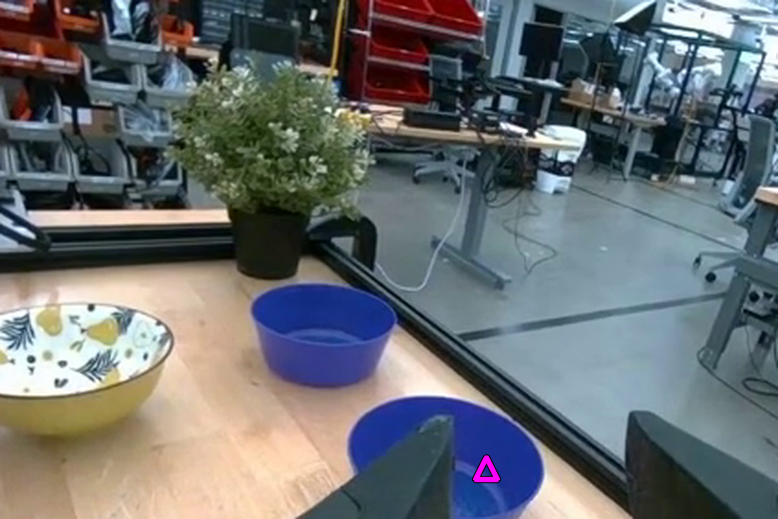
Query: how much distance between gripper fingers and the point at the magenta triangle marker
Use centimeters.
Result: 30.6 centimeters.
